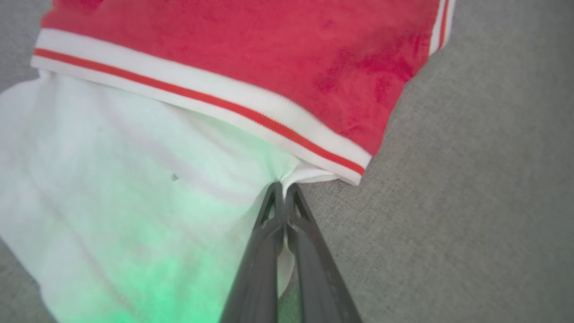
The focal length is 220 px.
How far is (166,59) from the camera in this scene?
0.102m

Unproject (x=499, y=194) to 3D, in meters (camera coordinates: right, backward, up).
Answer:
(0.118, -0.116, -0.022)

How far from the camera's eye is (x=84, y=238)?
90 millimetres

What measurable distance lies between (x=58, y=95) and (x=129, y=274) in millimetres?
87

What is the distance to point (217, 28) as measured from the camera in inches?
4.19

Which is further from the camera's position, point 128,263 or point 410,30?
point 410,30

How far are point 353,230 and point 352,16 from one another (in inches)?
4.26

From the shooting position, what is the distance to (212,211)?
0.305 feet

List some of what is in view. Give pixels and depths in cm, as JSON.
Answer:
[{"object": "sleeve", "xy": [134, 180], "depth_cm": 9.4}]

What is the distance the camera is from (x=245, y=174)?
3.82 inches

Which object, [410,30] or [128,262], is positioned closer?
[128,262]

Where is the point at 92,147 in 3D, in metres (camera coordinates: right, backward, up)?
(-0.085, -0.094, 0.003)

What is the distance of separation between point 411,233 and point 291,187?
0.064 m

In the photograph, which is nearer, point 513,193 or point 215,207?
point 215,207

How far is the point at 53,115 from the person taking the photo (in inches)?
3.75

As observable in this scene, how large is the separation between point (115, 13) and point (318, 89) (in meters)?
0.106

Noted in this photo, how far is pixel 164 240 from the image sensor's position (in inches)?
3.55

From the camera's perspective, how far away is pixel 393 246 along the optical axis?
0.103 meters
